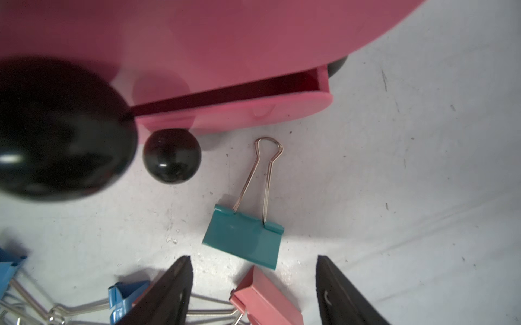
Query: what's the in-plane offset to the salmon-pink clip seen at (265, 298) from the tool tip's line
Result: Right by 0.7cm and down by 3.9cm.
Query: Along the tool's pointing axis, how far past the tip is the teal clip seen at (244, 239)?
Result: Around 2.5cm.
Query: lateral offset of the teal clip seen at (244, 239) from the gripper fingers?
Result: Left by 0.7cm.
